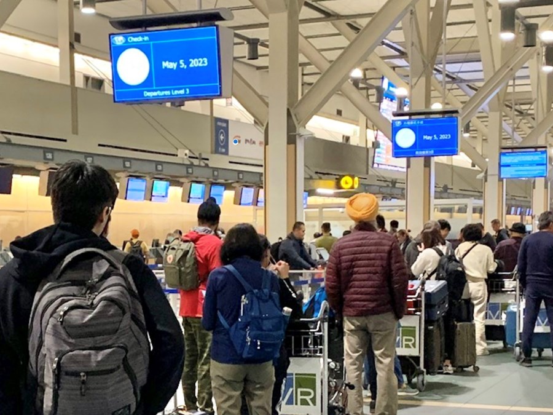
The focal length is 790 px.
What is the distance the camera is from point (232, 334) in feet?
14.7

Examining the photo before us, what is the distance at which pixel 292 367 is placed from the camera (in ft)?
18.1

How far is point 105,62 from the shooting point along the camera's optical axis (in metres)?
18.5

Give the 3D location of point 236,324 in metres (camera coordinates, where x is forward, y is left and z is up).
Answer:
(4.47, 0.23, -0.67)

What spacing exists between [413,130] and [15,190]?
7.95m

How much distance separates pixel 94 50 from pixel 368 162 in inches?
362

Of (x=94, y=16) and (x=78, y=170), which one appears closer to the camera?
(x=78, y=170)

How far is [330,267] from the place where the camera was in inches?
229

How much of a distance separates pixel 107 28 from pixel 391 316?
541 inches

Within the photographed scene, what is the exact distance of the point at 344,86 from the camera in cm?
1714

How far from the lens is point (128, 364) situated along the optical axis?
2275 millimetres

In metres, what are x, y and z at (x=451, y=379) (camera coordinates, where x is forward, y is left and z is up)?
(8.21, -1.82, -1.79)

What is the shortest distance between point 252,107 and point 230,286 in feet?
24.6

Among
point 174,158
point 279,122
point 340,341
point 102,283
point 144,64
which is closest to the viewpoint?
point 102,283

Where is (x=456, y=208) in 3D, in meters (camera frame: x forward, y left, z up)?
(23.51, -5.37, -0.02)

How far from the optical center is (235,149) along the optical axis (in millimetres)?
18358

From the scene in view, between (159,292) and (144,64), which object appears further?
(144,64)

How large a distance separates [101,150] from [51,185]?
1187 centimetres

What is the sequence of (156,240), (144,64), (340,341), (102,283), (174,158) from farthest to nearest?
(156,240) → (174,158) → (144,64) → (340,341) → (102,283)

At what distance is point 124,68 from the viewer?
8568mm

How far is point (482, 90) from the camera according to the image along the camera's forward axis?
55.6ft

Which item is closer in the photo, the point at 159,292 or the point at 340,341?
the point at 159,292

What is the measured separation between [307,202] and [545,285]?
15.9 m
